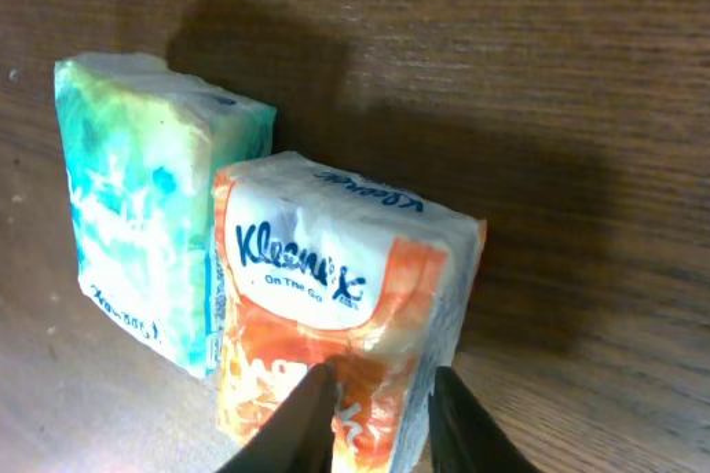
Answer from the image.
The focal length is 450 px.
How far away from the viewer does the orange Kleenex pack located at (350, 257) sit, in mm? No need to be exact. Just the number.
77
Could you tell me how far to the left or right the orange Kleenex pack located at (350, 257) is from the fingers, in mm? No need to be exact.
left 5
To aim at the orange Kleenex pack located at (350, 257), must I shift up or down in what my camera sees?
up
